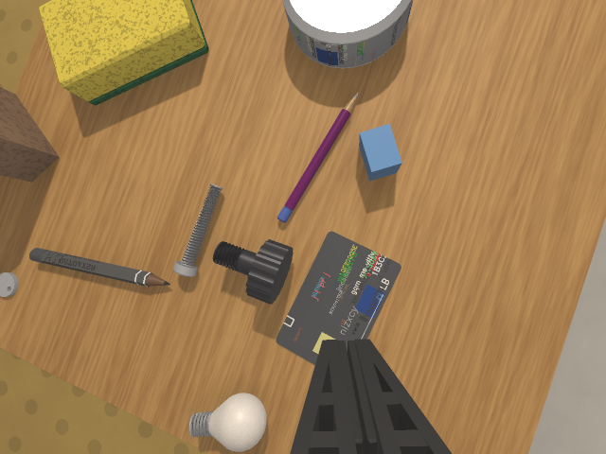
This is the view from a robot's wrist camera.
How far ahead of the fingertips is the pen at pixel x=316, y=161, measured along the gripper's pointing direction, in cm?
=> Approximately 14.0 cm
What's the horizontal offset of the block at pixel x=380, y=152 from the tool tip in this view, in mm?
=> Right 34 mm
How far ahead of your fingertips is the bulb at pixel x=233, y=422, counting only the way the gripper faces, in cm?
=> Approximately 6.0 cm
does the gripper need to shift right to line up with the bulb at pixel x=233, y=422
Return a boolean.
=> False
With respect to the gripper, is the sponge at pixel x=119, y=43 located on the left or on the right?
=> Left
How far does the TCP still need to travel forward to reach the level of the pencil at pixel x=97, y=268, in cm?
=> Approximately 13.1 cm
